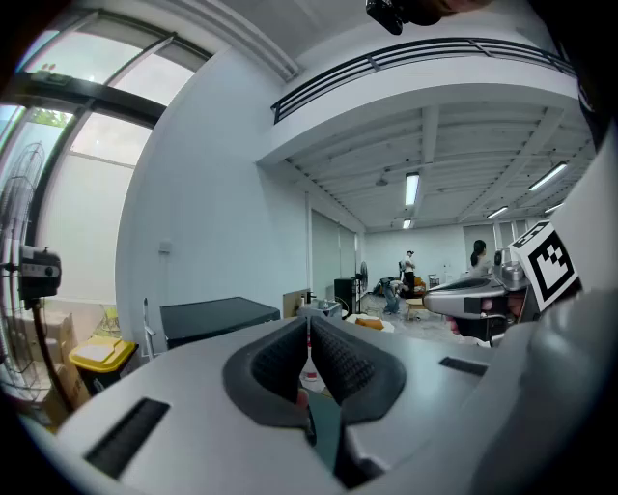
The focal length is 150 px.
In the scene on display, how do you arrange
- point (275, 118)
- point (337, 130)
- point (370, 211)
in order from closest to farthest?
1. point (337, 130)
2. point (275, 118)
3. point (370, 211)

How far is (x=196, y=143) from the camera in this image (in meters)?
1.07

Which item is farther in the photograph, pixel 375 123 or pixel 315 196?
pixel 315 196

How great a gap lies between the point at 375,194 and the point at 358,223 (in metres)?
2.09

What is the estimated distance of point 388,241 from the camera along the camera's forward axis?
546.5cm

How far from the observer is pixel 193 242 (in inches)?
42.86

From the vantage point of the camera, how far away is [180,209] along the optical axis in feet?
3.26

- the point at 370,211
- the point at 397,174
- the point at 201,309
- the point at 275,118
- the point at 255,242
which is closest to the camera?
the point at 201,309

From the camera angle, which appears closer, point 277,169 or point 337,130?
point 337,130

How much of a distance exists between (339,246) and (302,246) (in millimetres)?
1947

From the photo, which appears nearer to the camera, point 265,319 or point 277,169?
point 265,319

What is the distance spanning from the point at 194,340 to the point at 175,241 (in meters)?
0.92

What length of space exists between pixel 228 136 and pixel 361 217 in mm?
4394

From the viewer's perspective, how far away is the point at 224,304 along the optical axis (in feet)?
2.94

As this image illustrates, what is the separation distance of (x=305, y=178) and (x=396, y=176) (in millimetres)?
1718

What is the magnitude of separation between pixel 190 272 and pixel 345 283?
112.48 inches

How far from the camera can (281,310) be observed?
1875 mm

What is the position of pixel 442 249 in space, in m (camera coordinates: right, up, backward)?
(5.176, -0.194, -4.424)

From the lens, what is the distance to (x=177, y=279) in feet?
3.09

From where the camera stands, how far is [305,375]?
3.504 ft

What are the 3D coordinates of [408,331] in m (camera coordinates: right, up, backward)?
(2.006, -1.715, -2.306)

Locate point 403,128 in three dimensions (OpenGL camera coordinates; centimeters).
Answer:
(116.4, 142.9, -130.7)

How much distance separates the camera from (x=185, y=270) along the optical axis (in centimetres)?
101.1
